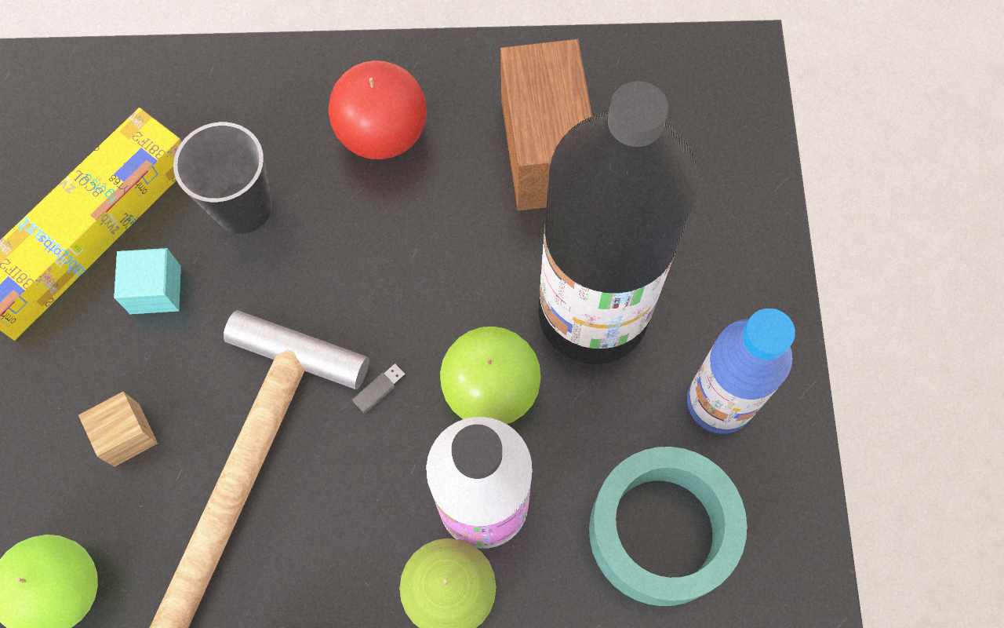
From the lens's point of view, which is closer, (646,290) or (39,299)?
(646,290)

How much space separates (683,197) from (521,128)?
0.765 feet

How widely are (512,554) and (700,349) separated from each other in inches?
8.50

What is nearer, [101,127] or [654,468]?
[654,468]

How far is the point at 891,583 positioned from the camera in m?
1.60

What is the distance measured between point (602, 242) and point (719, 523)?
0.848ft

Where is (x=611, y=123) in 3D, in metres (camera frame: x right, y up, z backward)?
(0.057, 0.100, -0.555)

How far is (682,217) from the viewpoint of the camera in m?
0.61

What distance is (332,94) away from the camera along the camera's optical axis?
84.5 cm

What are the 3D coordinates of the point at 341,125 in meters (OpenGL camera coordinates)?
(-0.127, 0.149, -0.838)

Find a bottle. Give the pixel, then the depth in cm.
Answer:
[481, 480], 63.5 cm

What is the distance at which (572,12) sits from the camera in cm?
195.3

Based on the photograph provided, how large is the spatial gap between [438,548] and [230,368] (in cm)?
22.9

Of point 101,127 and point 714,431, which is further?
point 101,127

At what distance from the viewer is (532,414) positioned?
2.668 ft

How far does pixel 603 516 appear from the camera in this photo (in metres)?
0.74

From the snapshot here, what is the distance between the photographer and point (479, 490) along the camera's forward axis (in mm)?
640

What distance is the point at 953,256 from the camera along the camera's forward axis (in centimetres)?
178.4
